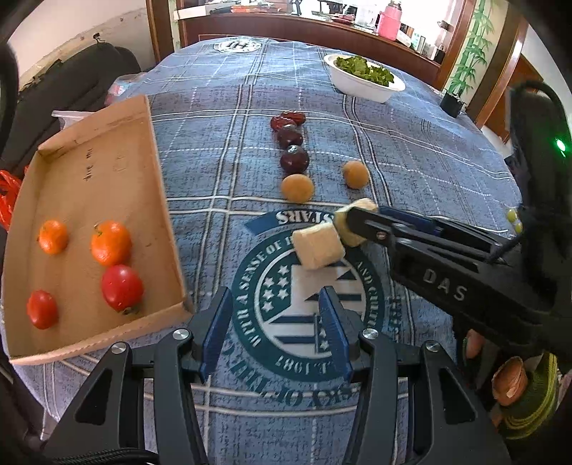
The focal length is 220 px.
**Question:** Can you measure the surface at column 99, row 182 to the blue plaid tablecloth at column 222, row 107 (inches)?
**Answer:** Approx. 7.4 inches

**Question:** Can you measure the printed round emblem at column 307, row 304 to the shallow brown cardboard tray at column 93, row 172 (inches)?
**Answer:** Approx. 10.8 inches

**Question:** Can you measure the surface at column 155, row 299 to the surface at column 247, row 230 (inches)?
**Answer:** Approx. 3.6 inches

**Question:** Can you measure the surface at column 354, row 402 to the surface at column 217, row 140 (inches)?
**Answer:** Approx. 11.1 inches

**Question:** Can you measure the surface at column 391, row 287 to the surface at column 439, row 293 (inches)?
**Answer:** Approx. 4.3 inches

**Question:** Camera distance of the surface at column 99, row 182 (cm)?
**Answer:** Approx. 18.3 centimeters

